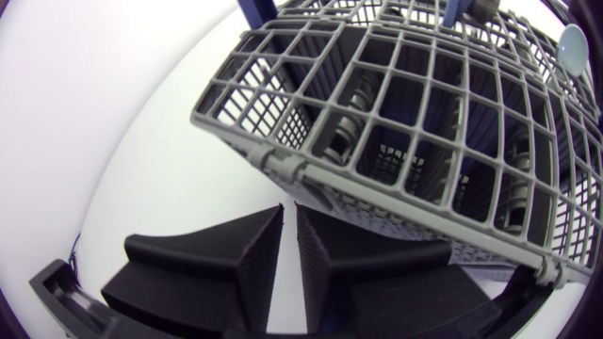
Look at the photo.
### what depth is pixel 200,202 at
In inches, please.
approx. 8.8 inches

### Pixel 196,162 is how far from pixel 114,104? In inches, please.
approx. 12.9 inches

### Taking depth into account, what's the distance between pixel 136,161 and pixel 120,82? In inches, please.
approx. 8.0 inches

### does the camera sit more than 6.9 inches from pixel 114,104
yes

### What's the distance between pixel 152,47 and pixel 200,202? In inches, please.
approx. 15.8 inches

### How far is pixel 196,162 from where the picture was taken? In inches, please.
approx. 10.0 inches

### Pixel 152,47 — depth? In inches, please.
approx. 14.6 inches

